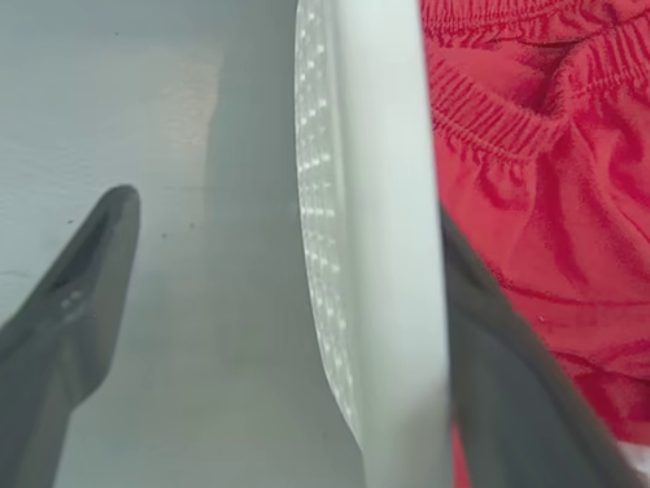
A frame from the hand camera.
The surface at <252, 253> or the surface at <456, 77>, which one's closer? surface at <456, 77>
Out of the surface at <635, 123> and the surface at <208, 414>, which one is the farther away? surface at <208, 414>
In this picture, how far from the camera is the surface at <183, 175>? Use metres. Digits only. 0.238
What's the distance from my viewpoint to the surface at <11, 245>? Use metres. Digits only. 0.222
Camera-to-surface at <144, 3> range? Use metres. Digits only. 0.234
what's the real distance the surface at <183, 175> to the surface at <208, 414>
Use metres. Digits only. 0.091
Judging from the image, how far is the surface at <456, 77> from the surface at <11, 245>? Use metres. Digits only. 0.165
